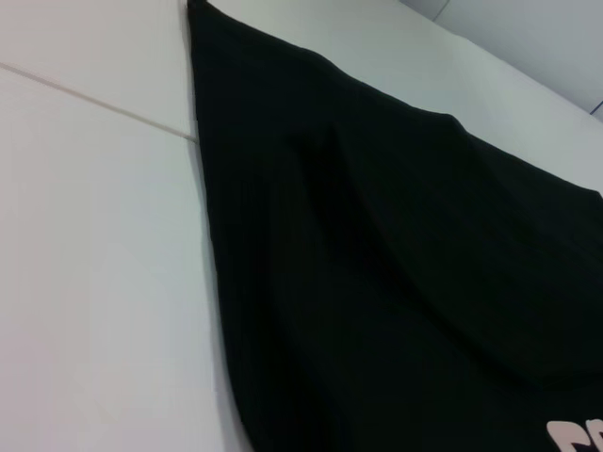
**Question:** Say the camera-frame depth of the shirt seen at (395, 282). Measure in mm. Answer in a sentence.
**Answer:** In camera coordinates, the shirt seen at (395, 282) has a depth of 322 millimeters.

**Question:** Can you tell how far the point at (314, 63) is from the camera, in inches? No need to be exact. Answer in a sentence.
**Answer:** The camera is separated from the point at (314, 63) by 19 inches.

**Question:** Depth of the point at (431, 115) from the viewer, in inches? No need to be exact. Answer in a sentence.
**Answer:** The estimated depth of the point at (431, 115) from the camera is 21 inches.

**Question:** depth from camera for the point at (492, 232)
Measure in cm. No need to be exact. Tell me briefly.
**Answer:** The point at (492, 232) is at a depth of 44 centimeters.

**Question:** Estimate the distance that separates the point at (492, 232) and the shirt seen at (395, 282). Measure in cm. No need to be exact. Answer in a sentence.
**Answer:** The distance separating the point at (492, 232) and the shirt seen at (395, 282) is roughly 16 centimeters.

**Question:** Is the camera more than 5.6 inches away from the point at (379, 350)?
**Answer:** yes

